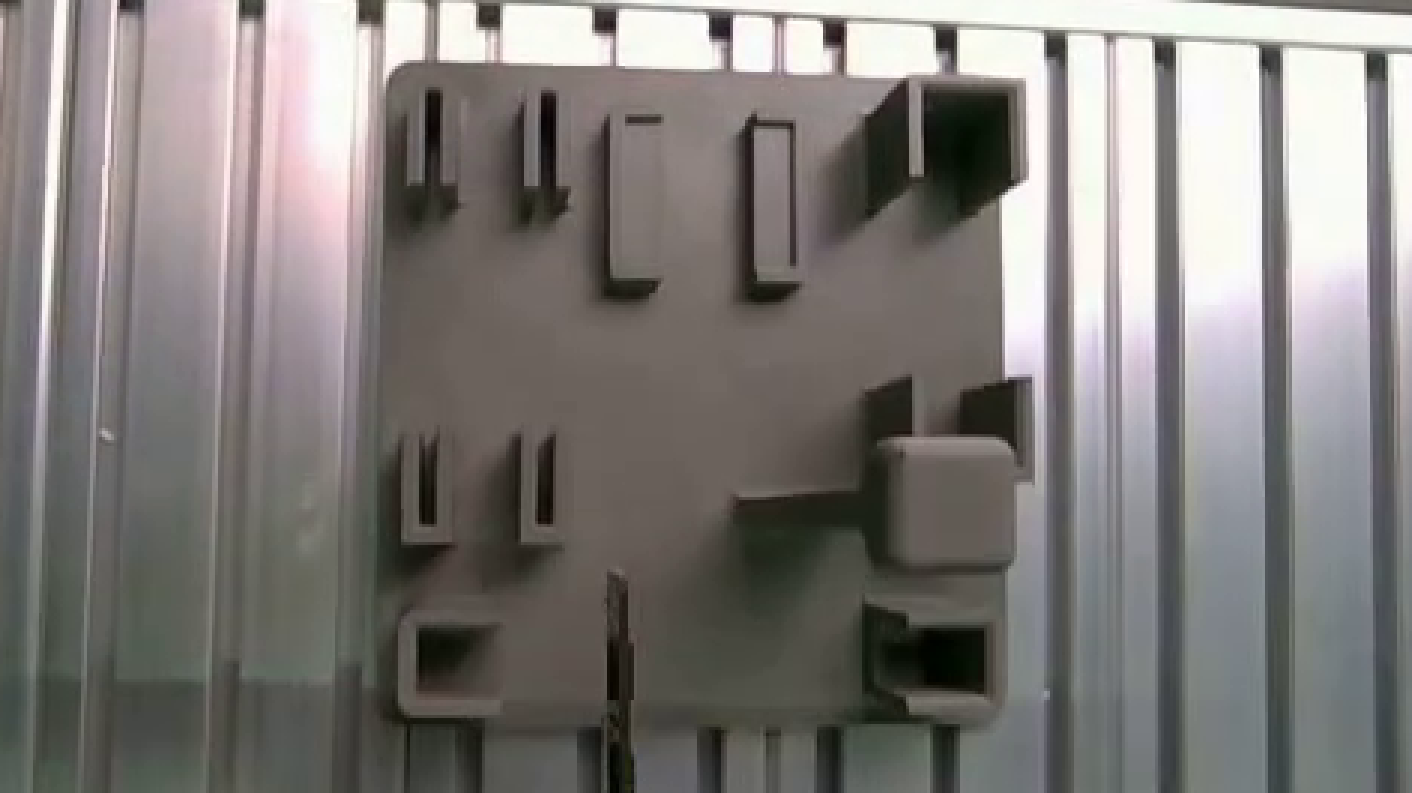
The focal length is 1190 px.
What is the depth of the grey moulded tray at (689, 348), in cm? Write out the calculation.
Actual size ≈ 20.2 cm
Edges: (380, 394), (1029, 399)
Size in the image = sqrt((1029 - 380)^2 + (399 - 394)^2) = 649 px
Distance = focal length * actual size / size in the image = 1190 * 20.2 / 649 = 37.0 cm
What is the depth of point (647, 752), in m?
0.389
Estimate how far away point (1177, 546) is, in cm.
40.4
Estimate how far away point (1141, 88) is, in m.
0.413
